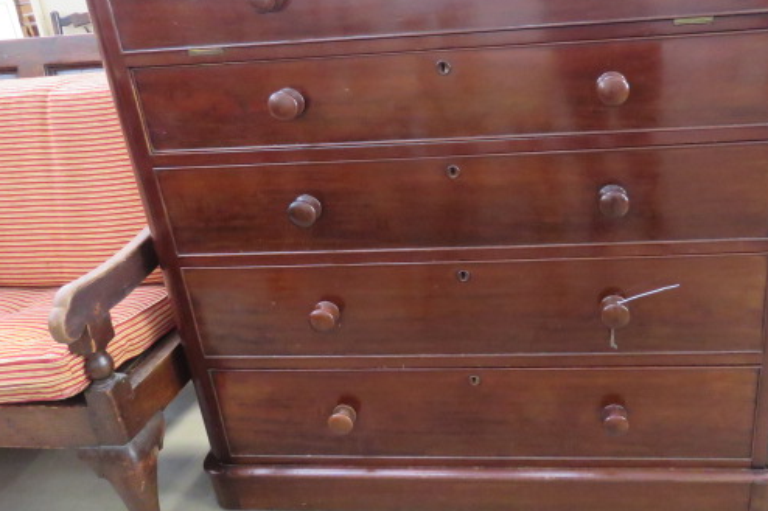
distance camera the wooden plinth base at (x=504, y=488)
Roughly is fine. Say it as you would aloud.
Five feet
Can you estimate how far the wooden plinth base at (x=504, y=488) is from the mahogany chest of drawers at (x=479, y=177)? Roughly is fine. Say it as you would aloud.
Two feet
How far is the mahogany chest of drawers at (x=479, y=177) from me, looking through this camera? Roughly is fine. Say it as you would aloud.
Four feet
